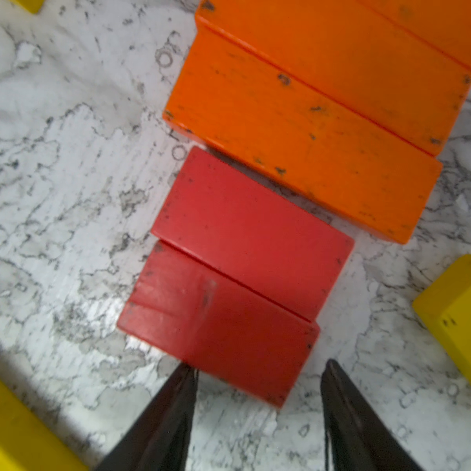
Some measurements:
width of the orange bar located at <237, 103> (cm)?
2.9cm
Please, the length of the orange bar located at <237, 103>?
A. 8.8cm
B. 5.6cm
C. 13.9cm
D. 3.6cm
A
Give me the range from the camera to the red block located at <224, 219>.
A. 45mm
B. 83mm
B
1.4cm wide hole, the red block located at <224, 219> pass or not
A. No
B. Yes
A
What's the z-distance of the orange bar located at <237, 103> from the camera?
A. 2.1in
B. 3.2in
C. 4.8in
B
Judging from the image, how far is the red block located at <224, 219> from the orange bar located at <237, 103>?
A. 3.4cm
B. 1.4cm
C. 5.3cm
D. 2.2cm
A
